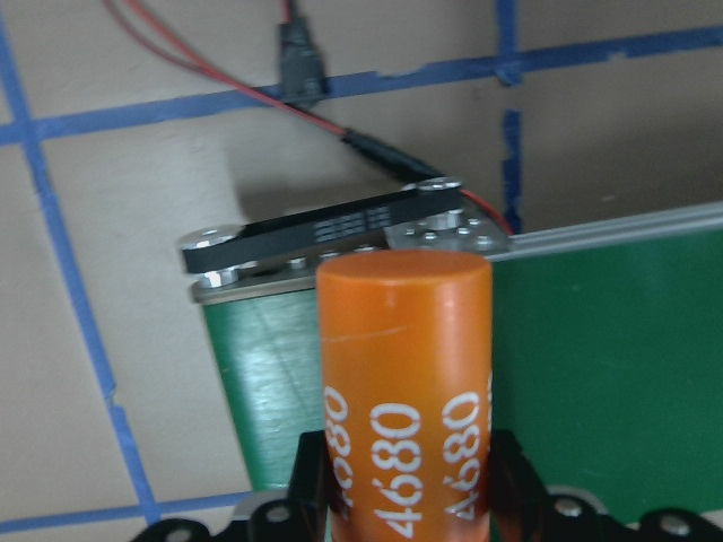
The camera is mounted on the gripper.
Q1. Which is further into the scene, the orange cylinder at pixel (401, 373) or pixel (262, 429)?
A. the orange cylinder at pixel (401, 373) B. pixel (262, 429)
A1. B. pixel (262, 429)

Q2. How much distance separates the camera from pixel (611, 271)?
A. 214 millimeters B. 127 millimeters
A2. A. 214 millimeters

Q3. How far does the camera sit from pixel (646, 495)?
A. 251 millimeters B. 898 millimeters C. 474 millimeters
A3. A. 251 millimeters

